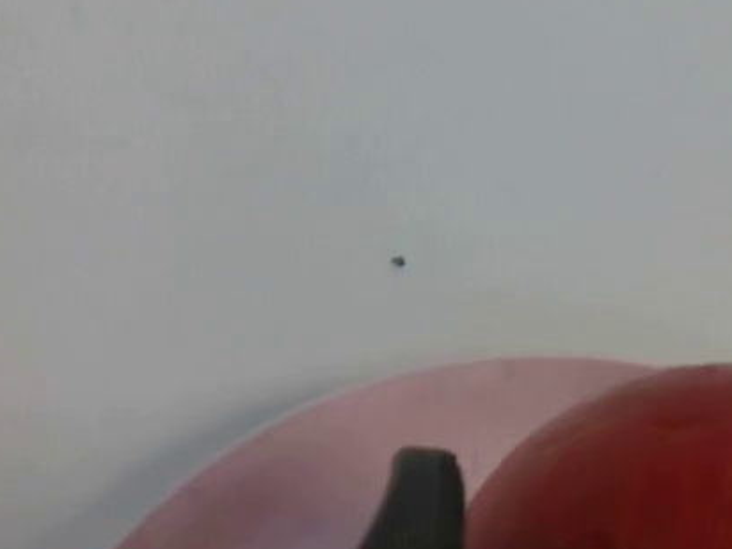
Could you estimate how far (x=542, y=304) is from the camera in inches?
9.23

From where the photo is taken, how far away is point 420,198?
0.254 m

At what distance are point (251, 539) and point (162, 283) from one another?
6.9 centimetres

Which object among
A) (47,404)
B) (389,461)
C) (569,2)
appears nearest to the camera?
(389,461)

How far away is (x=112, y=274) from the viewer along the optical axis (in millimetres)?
253

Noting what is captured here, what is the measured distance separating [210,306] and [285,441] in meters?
0.044

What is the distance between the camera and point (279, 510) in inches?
8.34

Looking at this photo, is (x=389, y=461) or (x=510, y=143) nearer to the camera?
(x=389, y=461)

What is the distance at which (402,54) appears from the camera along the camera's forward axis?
0.908 ft

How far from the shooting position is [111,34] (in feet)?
0.959

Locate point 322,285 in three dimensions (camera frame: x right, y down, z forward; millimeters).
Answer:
(-10, 2, 245)

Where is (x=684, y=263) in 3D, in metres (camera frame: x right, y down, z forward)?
(0.070, -0.002, 0.236)

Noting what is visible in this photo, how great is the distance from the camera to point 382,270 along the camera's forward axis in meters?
0.244

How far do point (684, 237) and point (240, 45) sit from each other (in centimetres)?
12.5

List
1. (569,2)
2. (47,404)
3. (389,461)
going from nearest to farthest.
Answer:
(389,461)
(47,404)
(569,2)

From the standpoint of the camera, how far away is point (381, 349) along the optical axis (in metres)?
0.234

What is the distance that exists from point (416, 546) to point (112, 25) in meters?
0.237

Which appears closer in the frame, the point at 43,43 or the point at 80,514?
the point at 80,514

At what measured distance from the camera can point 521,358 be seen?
0.704 ft

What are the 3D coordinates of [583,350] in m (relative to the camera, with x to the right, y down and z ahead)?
(0.046, 0.016, 0.227)

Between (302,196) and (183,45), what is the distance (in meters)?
0.061
